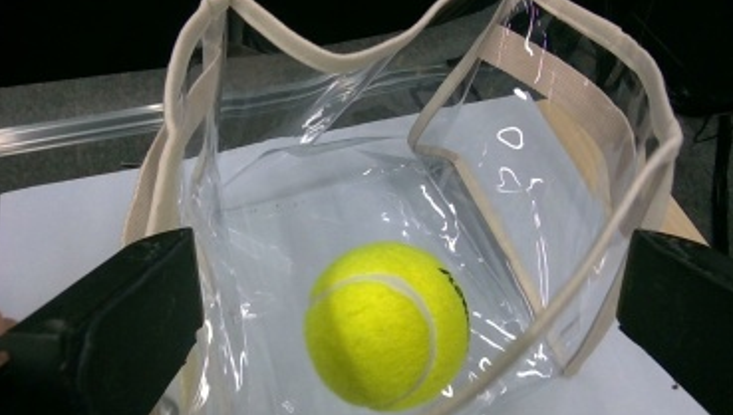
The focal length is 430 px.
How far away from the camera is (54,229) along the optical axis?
13.72 inches

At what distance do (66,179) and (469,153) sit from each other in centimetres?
115.8

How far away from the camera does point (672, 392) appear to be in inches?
12.34

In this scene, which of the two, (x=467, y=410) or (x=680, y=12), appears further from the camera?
(x=680, y=12)

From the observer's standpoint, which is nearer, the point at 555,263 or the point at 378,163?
the point at 555,263

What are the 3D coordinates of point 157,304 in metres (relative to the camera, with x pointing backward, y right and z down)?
(-0.071, -0.034, 0.016)

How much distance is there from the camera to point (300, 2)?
4.000ft

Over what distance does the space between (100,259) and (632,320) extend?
1.195 feet

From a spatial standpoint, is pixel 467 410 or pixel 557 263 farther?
pixel 557 263

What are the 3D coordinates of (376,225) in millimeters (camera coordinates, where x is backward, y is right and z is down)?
(-372, 9, 16)

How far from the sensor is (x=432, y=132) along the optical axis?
406 mm

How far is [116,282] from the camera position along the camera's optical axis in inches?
2.53

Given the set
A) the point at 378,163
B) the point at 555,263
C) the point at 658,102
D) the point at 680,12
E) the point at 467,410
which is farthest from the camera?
the point at 680,12

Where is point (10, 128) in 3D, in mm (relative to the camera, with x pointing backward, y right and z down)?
(-1205, -984, -220)

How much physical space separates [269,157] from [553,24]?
250 mm

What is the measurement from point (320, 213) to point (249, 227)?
0.061 meters

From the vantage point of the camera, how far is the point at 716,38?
48.29 inches

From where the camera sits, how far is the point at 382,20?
133.6 centimetres

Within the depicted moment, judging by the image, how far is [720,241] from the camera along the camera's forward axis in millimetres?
1136

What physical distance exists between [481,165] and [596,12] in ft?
3.806

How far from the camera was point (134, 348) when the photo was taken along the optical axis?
0.212 feet

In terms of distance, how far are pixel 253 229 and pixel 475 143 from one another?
0.224m

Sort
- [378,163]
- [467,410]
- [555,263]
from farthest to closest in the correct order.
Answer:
1. [378,163]
2. [555,263]
3. [467,410]
